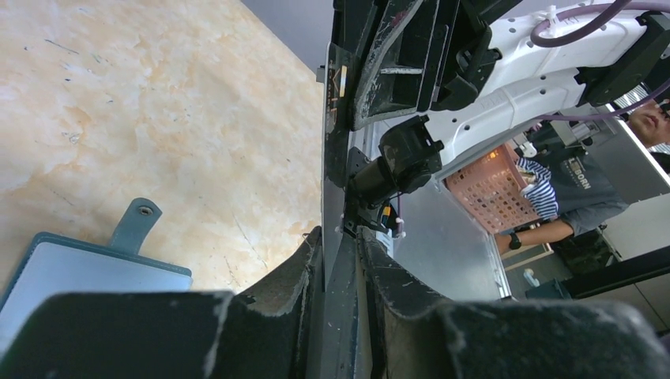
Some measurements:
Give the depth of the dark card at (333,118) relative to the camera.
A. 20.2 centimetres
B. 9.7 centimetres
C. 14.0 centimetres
C.
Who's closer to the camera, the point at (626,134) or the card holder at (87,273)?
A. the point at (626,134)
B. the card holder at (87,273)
B.
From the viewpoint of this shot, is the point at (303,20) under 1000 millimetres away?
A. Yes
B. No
A.
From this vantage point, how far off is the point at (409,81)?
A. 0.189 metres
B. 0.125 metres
A.
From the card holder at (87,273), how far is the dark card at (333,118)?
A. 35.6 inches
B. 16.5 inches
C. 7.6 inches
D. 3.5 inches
C.
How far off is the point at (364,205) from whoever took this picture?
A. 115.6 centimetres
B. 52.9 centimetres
B.
